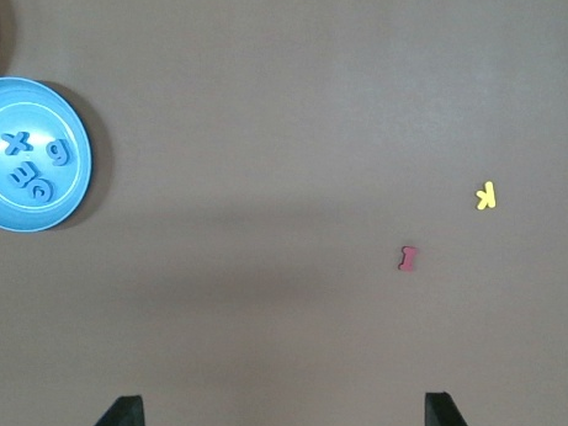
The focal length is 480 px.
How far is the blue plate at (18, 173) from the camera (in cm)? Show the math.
Physical size: about 19.9 cm
Endpoints: (18, 78), (18, 232)
Size in pixels = 232 - 78 = 154 px
Depth = focal length * physical size / size in pixels = 480 * 19.9 / 154 = 62.0 cm
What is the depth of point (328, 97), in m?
0.59
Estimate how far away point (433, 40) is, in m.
0.58
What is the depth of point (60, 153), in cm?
62.2
